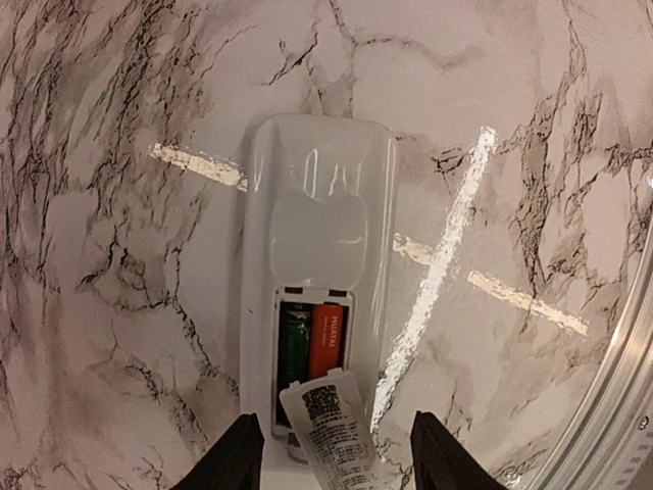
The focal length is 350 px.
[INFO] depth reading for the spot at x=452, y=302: 0.13 m
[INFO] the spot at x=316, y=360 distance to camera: 0.11 m
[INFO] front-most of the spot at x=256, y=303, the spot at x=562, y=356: The spot at x=256, y=303
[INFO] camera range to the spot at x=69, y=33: 0.11 m
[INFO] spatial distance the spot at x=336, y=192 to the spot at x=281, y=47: 0.07 m
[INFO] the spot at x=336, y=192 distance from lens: 0.10 m
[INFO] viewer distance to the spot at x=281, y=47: 0.12 m
